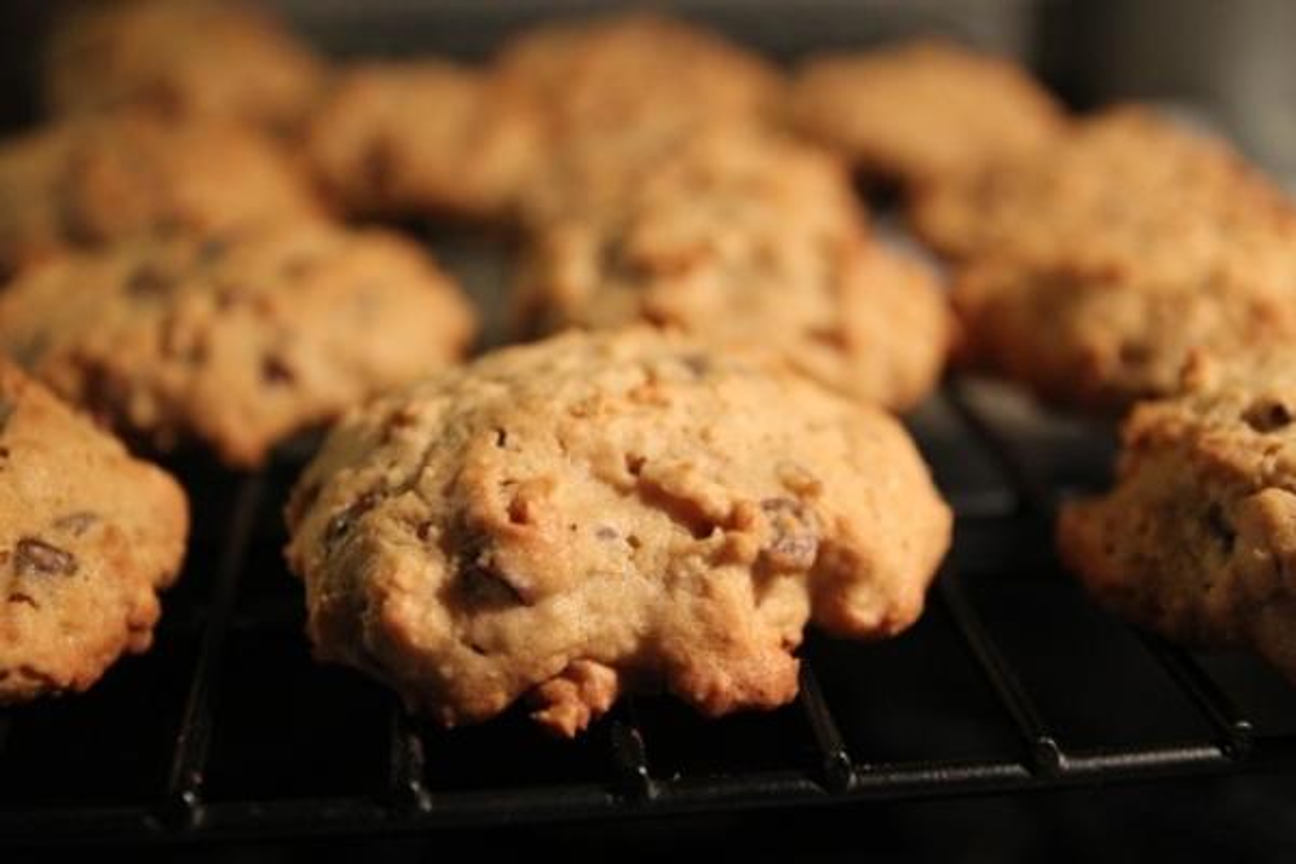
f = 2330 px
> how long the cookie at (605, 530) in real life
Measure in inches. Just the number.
2.5
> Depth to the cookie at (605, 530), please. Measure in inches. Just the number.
8.7
